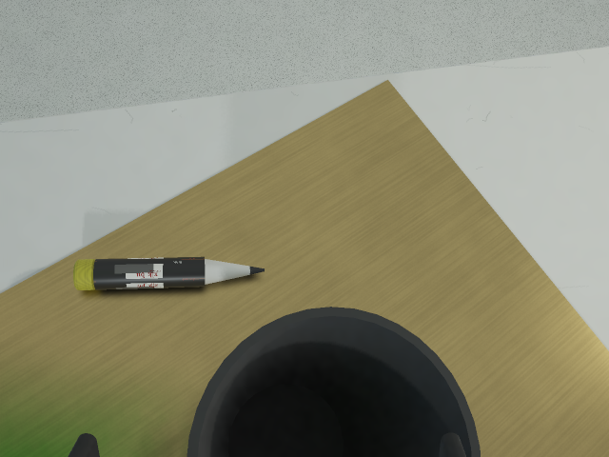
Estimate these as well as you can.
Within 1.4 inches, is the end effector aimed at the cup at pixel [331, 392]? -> no
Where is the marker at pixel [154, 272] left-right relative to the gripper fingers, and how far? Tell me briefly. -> Roughly 2.6 inches to the left.
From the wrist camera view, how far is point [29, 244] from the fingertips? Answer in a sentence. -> I estimate 7.8 inches.
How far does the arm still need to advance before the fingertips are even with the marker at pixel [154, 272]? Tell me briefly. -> 5.3 inches along the approach axis.
